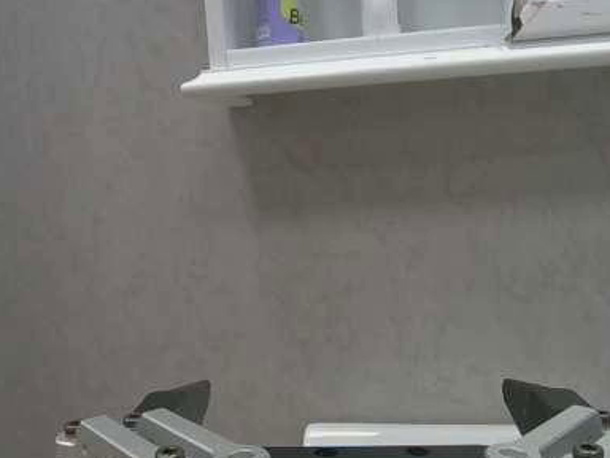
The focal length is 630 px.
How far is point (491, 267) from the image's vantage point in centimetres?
65.2

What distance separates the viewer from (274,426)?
73.0cm

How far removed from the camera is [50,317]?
0.78 meters

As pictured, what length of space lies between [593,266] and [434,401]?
0.22 m

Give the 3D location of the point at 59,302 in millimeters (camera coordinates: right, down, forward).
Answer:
(-303, 92, 775)

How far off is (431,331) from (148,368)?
1.128 feet

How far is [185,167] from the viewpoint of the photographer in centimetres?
72.0

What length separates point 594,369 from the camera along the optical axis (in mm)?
640

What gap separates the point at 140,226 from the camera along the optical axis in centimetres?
74.0

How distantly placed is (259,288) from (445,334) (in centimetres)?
21.4

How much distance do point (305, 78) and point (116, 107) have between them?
0.933 feet

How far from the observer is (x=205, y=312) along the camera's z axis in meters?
0.73

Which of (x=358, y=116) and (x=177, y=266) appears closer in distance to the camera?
(x=358, y=116)

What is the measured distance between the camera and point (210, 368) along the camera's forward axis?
0.74 meters

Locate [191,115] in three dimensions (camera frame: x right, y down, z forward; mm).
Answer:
(-128, -128, 712)

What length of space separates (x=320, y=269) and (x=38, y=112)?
387mm

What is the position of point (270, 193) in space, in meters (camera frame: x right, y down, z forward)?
(-0.037, -0.040, 0.698)

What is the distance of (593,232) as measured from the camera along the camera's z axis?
0.63m

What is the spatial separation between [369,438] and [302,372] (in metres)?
0.11

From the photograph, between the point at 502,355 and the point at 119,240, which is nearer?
the point at 502,355

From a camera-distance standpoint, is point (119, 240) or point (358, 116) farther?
point (119, 240)
